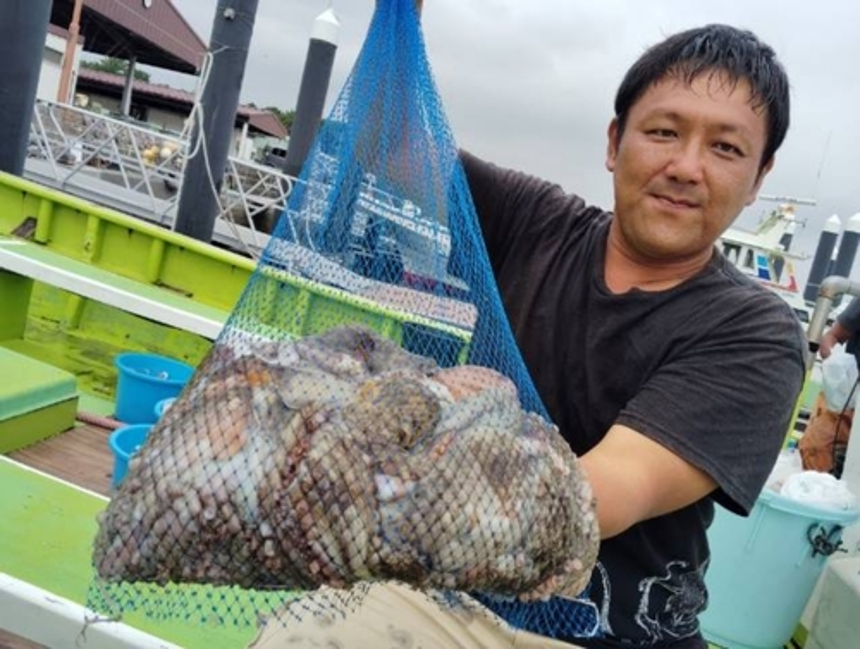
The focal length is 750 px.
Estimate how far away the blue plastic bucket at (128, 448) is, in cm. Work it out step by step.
Edge pixels: (148, 424), (112, 487)
Physical span ≈ 33.7 cm
Span in the image = sqrt((148 - 112)^2 + (487 - 424)^2) = 73 px
Depth = focal length * physical span / span in the image = 750 * 33.7 / 73 = 346.2 cm
